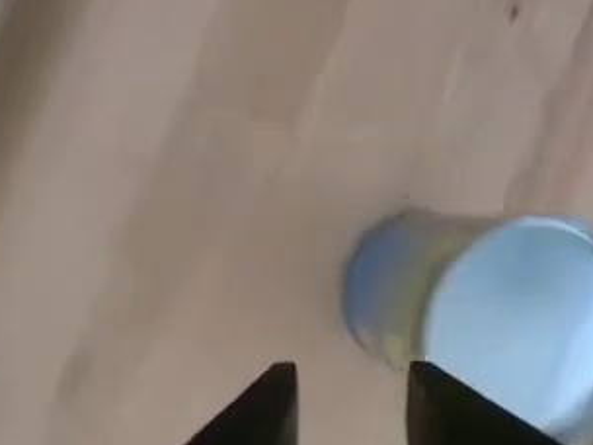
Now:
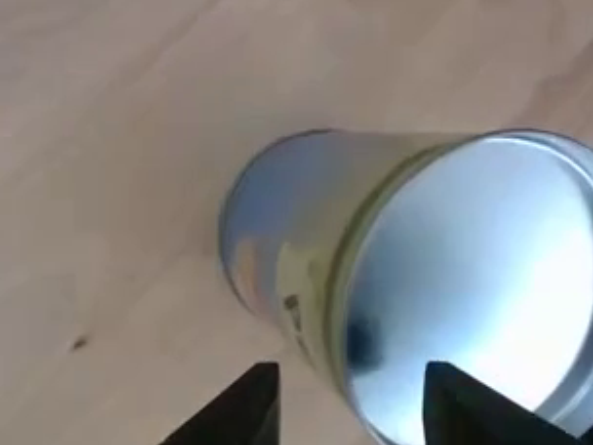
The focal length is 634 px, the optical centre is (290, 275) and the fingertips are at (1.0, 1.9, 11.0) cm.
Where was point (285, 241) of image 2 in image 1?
[383, 321]
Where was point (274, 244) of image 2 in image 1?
[380, 329]
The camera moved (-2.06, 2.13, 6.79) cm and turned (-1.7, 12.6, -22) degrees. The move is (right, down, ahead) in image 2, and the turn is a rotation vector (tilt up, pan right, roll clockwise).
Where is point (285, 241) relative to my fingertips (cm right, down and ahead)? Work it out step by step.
Match in image 1: (383, 321)
Lens distortion: small
With the camera's turn undone = (383, 321) rotated by (1.7, -12.6, 22) degrees = (226, 307)
Shift in y = 307 − 241 = 66 px
Pixels from centre = 307 − 275 = 32 px
Depth = (focal length × move down − pixels from centre × move ahead) ÷ shift = (634 × 2.13 − 32 × 6.79) ÷ 66 = (1350.42 − 217.28) ÷ 66 = 1133.14 ÷ 66 = 17.2 cm
Right of the camera = (x − centre x) × depth ÷ focal length = (285 − 290) × 17.2 ÷ 634 = -0.1 cm
Down from the camera = (y − centre y) × depth ÷ focal length = (241 − 275) × 17.2 ÷ 634 = -0.9 cm
Offset = (right, down, depth) − fingertips = (-0.1, -0.9, 17.2) − (1.0, 1.9, 11.0) = (-1.1, -2.8, 6.2) cm
Is that point where the fingertips would close? no
